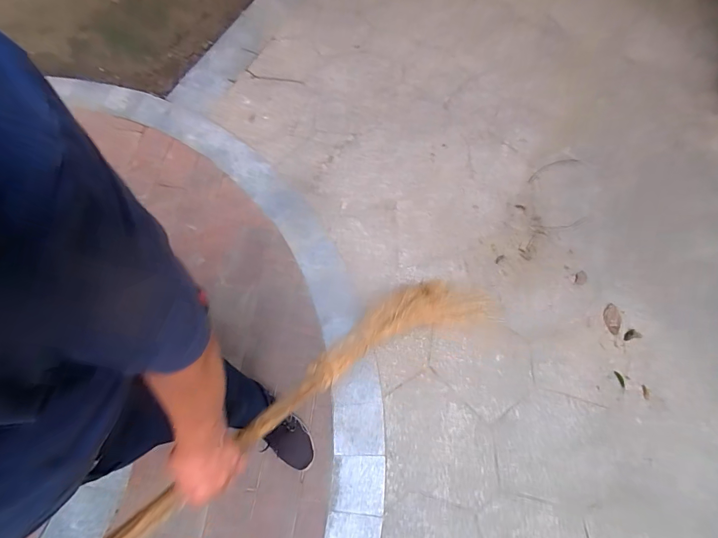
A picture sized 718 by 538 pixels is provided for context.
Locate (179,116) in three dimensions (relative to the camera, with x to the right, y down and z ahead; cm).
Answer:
(-73.3, -62.4, 155.0)

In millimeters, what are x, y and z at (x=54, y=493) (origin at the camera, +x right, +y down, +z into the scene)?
(-231, 171, 288)

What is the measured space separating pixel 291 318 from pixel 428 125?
3.174 ft

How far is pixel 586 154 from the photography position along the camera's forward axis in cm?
155.0

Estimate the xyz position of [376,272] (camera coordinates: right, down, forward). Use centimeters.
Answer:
(5.8, 1.1, 129.6)

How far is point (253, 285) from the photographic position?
124.2 cm

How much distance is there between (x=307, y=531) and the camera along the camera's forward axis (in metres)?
1.00

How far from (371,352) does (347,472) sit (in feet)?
1.11

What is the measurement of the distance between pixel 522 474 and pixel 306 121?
1.43 m

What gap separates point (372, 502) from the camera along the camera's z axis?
1034mm

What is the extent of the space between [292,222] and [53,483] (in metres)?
1.08

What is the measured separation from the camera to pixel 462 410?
3.776 ft

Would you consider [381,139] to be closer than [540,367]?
No

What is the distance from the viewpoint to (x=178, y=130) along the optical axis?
4.912ft

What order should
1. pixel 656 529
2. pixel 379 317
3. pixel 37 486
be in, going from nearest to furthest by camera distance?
1. pixel 37 486
2. pixel 379 317
3. pixel 656 529

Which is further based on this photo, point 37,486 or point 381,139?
point 381,139

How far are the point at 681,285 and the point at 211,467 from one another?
1.61 meters

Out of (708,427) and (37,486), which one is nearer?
(37,486)

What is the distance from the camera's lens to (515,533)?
1024 mm

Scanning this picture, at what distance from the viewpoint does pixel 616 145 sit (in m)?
1.57

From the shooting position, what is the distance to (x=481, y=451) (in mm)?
1107

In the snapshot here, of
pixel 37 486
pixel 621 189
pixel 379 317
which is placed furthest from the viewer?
pixel 621 189

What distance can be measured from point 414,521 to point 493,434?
33.0 cm
